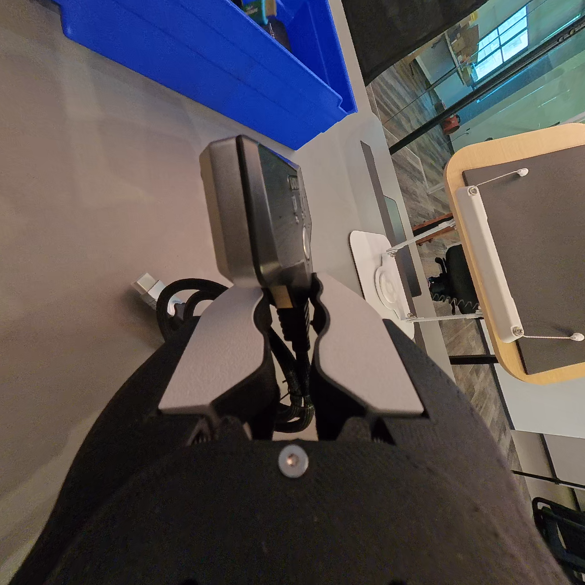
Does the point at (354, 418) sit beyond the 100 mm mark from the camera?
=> No
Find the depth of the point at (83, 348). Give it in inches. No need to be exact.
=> Somewhere near 6 in.
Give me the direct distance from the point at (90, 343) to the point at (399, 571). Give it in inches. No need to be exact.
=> Straight line: 8 in.
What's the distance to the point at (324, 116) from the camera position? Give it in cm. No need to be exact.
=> I'd estimate 32 cm.
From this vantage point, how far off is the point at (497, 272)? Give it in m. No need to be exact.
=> Looks like 0.31 m.
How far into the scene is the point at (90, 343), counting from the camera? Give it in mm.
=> 164 mm from the camera.
